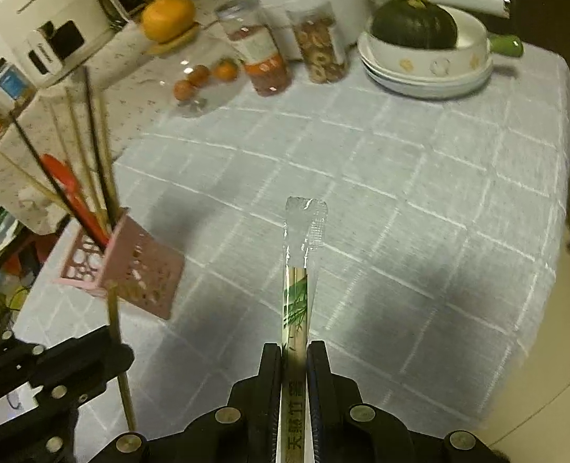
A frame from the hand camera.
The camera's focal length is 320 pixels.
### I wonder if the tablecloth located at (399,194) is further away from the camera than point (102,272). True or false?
True.

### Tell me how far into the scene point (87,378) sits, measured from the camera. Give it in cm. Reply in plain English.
Maybe 12.6 centimetres.

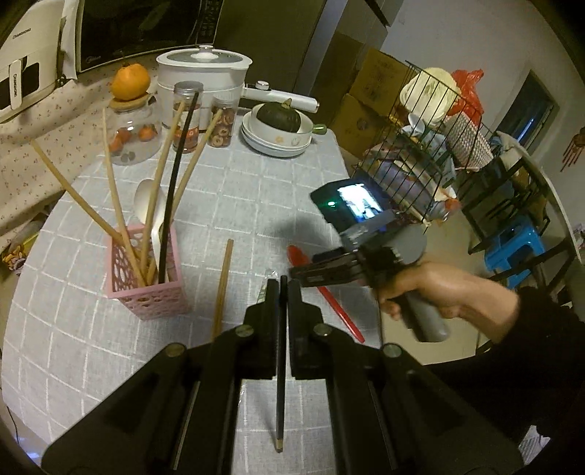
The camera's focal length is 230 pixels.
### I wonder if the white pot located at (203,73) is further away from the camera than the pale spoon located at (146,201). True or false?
True.

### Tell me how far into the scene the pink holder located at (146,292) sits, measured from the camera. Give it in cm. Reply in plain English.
Maybe 16.5 centimetres.

